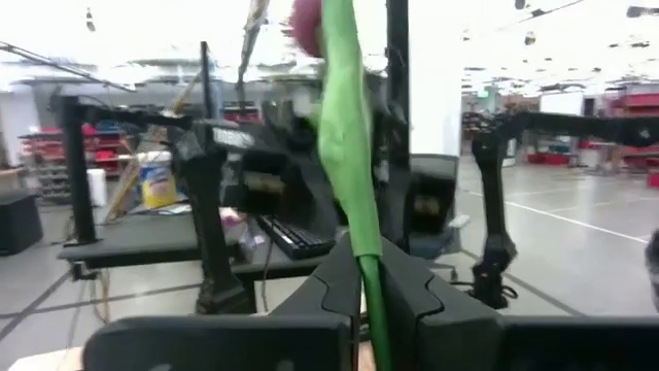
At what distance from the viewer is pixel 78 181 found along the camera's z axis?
2.759 feet

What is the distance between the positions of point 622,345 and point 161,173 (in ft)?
4.750

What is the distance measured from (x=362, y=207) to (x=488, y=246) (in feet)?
2.504

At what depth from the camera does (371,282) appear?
86mm

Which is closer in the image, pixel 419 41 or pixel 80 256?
pixel 80 256

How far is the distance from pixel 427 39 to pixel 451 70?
40.1 centimetres

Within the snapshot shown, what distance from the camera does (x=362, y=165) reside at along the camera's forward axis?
0.312ft

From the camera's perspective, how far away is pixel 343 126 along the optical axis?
96mm

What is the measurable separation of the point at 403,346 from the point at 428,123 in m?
3.736

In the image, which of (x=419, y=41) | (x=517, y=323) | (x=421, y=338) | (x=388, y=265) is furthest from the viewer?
(x=419, y=41)

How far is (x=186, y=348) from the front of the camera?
0.116ft

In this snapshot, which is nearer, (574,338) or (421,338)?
(574,338)

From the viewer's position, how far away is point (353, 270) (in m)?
0.077

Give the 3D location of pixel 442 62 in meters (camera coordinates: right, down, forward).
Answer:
(1.131, -1.301, 3.419)

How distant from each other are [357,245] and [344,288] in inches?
0.85

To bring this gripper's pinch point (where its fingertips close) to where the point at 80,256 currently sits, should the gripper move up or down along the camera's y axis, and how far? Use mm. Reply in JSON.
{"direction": "down", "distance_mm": 165}

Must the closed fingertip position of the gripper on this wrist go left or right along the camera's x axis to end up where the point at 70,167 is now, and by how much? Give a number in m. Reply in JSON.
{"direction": "left", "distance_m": 0.672}

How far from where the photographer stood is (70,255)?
35.33 inches

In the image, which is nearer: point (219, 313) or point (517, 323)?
point (517, 323)

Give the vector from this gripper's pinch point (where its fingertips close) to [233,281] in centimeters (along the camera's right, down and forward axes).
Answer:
(-19.4, 15.4, 50.9)

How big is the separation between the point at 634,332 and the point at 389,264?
0.163ft

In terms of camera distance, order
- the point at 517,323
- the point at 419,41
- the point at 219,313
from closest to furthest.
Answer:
the point at 517,323
the point at 219,313
the point at 419,41

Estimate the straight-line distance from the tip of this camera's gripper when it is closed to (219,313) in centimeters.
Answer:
57.9

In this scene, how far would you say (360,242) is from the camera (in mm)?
92

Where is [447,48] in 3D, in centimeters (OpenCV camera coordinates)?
(117.4, -142.7, 338.7)

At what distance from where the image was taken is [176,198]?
52.46 inches

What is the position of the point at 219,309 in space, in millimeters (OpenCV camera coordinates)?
(-205, 220, 604)
